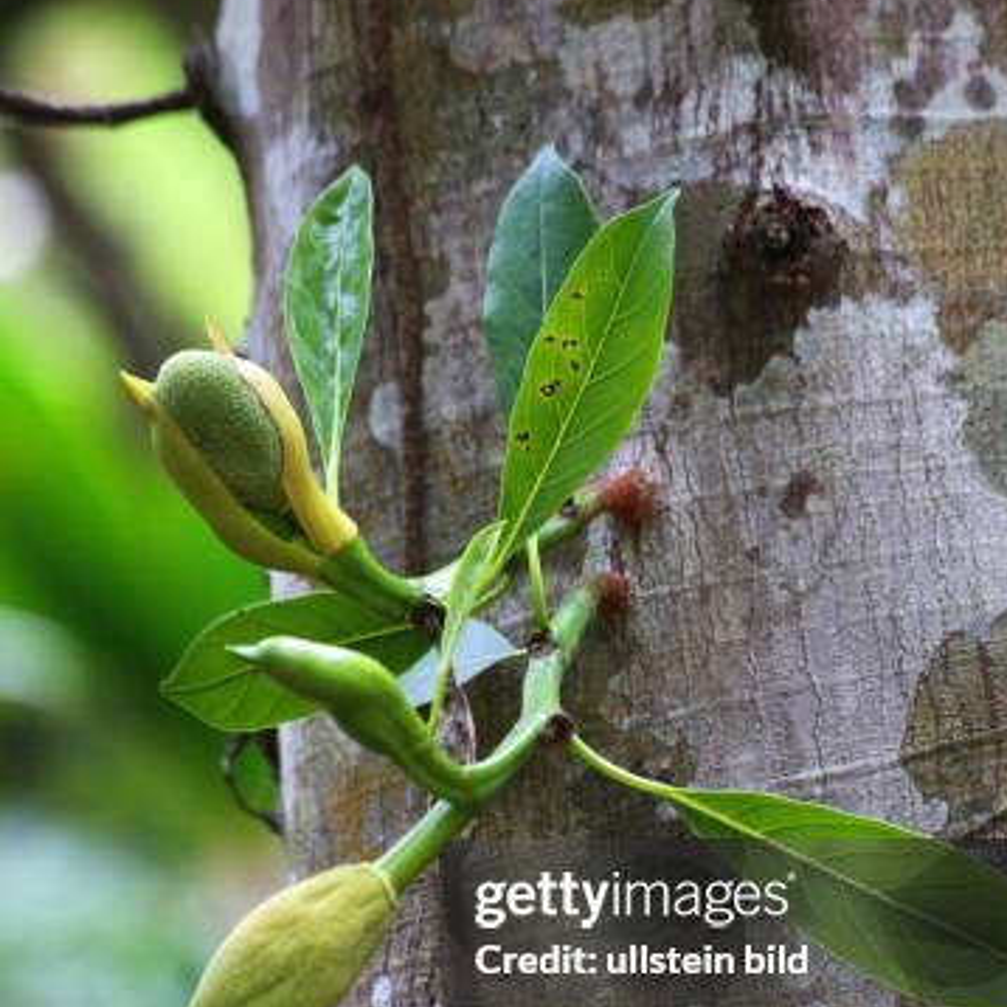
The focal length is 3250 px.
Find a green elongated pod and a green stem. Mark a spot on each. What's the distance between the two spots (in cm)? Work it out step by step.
Green elongated pod: at (364, 707), depth ≈ 75.0 cm
Green stem: at (504, 752), depth ≈ 80.5 cm
Difference across the image ≈ 3.4 cm
Depth difference = 80.5 - 75.0 = 5.5 cm
Distance = √(difference across the image² + depth difference²) = √(3.4² + 5.5²) = 6.5 cm
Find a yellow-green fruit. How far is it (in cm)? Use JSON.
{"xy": [282, 974], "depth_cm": 73.9}
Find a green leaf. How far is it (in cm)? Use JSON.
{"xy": [895, 901], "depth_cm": 82.0}
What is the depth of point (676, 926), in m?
0.881
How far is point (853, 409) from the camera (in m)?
0.919
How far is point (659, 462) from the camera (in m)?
0.929
